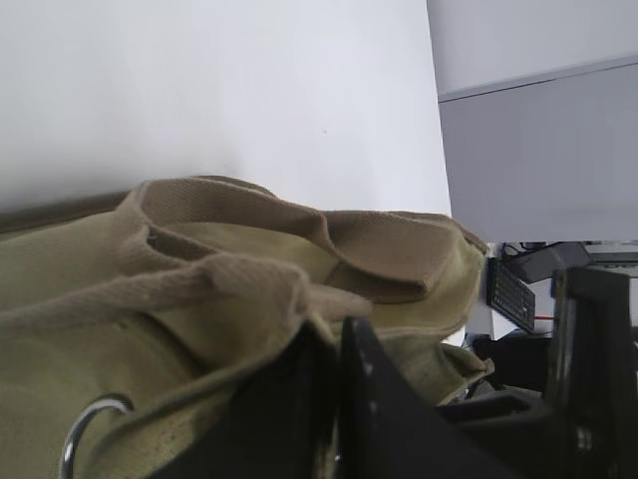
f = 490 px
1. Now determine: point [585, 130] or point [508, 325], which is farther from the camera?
point [508, 325]
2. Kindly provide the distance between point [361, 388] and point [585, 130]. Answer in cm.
100.0
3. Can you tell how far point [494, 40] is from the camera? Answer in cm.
70.0
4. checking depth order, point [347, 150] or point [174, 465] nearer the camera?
point [174, 465]
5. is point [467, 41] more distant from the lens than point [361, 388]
Yes
